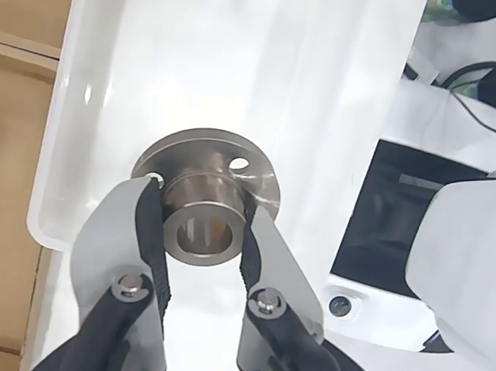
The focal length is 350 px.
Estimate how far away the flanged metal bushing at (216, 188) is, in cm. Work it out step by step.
Actual size ≈ 4.2 cm
Endpoints: (163, 214), (270, 164)
Size in the image = sqrt((270 - 163)^2 + (214 - 164)^2) = 118 px
Depth = focal length * actual size / size in the image = 350 * 4.2 / 118 = 12.5 cm
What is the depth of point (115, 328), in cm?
8.1
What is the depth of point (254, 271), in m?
0.105
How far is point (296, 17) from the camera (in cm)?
32.6
